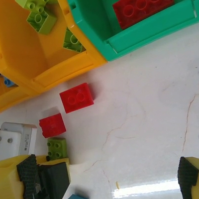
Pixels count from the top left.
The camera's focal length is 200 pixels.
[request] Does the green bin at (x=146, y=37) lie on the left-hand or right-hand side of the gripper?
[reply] right
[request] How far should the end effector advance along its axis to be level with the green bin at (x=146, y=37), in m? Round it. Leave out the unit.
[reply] 0.15
